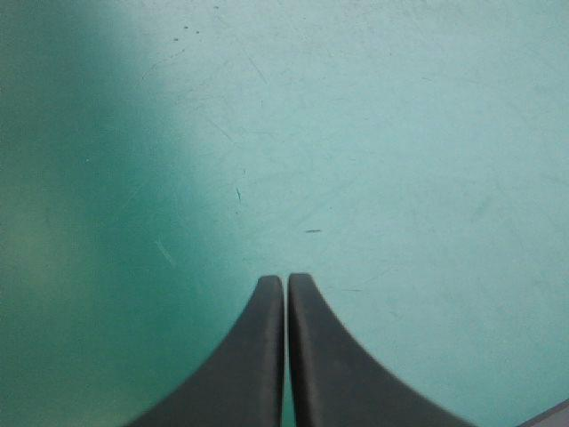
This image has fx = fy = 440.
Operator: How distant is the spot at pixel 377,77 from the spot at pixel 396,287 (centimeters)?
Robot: Roughly 14.9 cm.
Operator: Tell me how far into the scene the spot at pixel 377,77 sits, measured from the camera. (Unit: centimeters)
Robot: Maybe 31.1 cm.
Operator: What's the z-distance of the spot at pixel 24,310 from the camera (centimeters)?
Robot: 24.8 cm from the camera.
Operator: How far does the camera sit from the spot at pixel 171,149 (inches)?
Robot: About 11.5 in.
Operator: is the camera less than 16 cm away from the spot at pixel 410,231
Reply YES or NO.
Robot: NO.
